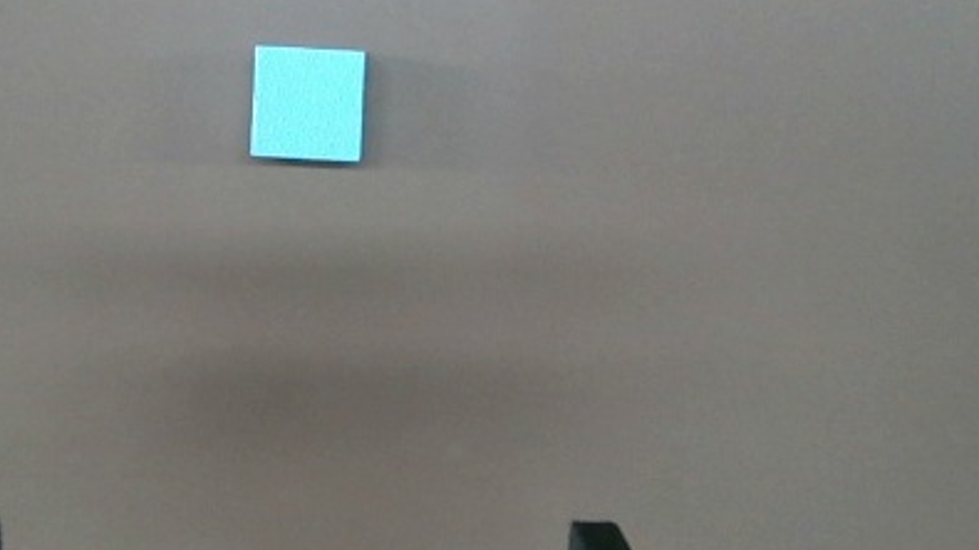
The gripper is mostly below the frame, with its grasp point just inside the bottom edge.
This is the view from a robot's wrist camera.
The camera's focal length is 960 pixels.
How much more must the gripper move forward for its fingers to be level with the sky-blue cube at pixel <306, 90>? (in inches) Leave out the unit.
14.5
